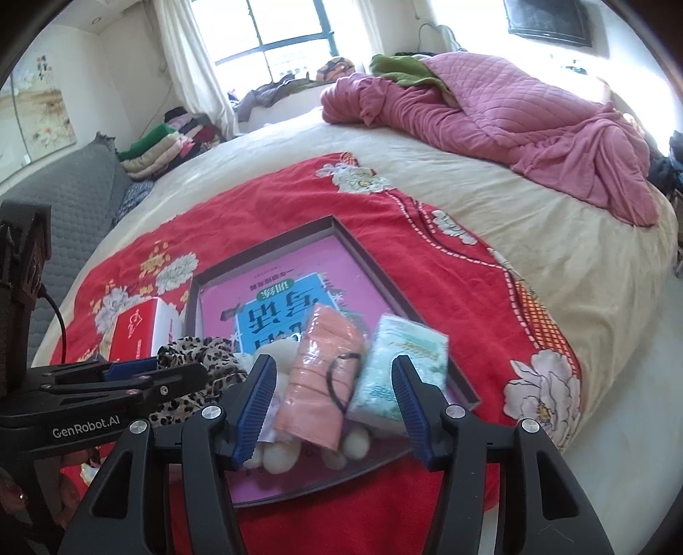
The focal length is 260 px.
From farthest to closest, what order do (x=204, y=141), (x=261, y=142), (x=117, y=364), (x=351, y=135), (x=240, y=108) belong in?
(x=240, y=108), (x=204, y=141), (x=261, y=142), (x=351, y=135), (x=117, y=364)

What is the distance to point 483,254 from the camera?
0.274m

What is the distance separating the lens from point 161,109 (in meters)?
1.700

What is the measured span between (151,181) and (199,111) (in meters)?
1.127

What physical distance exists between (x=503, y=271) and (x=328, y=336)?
210 mm

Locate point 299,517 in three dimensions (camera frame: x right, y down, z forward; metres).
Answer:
(-0.028, 0.167, 0.141)

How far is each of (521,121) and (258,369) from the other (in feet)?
2.276

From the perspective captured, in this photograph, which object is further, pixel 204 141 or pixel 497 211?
pixel 204 141

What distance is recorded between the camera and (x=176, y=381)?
0.404 ft

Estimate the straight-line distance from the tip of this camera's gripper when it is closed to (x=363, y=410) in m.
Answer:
0.038

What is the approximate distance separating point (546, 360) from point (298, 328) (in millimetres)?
248

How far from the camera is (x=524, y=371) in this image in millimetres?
176

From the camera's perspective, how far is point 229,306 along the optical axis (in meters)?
0.318

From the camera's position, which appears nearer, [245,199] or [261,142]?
[245,199]

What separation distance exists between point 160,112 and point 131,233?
83.38 inches

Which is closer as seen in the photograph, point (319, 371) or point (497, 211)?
point (319, 371)

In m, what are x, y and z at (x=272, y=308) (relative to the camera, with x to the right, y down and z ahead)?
(-0.075, 0.019, 0.301)

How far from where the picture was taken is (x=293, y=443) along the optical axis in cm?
14.6

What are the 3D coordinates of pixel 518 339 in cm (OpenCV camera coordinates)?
(16.9, 4.3, 20.0)

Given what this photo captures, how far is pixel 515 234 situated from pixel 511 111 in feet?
1.325

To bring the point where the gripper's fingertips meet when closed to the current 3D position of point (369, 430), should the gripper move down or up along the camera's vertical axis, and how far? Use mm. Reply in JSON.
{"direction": "down", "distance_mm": 55}

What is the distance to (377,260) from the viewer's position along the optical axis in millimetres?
306

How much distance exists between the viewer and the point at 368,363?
16.4 centimetres

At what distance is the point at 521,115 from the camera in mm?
394

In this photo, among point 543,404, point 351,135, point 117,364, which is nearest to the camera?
point 117,364

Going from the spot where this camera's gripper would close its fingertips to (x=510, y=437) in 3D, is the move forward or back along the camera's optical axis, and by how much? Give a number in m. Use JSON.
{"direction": "back", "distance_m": 0.067}

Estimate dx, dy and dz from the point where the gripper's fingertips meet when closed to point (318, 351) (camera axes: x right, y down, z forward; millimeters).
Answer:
(-13, 3, 44)
